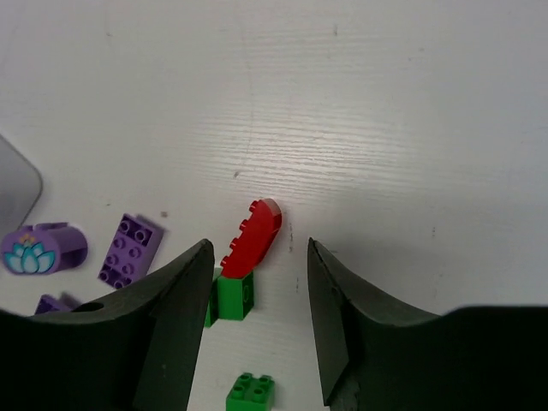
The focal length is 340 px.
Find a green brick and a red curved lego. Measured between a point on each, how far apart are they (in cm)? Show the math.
Green brick: at (252, 394), depth: about 25.9 cm
Red curved lego: at (250, 247), depth: about 24.3 cm
Gap in the image plane: about 11.6 cm
Depth gap = 25.9 - 24.3 = 1.6 cm
Distance = sqrt(gap in the image plane^2 + depth gap^2) = sqrt(11.6^2 + 1.6^2) = 11.7 cm
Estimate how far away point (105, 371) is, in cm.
5.8
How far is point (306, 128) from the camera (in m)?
0.257
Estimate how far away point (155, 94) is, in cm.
28.1
